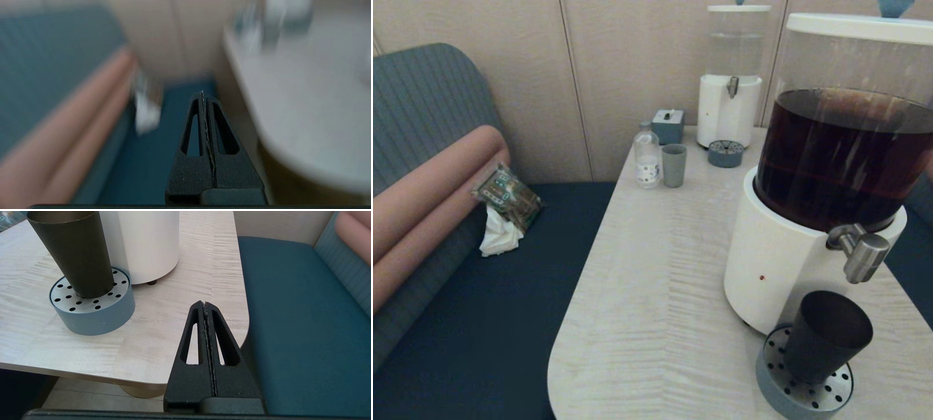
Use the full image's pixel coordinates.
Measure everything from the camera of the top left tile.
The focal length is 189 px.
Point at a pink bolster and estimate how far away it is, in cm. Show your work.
Position in the image: (67, 130)
Endpoints: (49, 115), (93, 160)
Apparent size = √((93 - 49)² + (160 - 115)²) = 63 px
Real size ≈ 22.4 cm
Depth = focal length · real size / apparent size = 189 · 22.4 / 63 = 67.2 cm
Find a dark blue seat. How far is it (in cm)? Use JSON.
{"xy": [162, 162], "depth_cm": 84.8}
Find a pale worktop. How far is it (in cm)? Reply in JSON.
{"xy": [304, 116], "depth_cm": 43.2}
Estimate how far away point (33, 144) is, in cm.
53.4
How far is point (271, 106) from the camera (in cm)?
49.0
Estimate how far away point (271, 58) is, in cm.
75.1
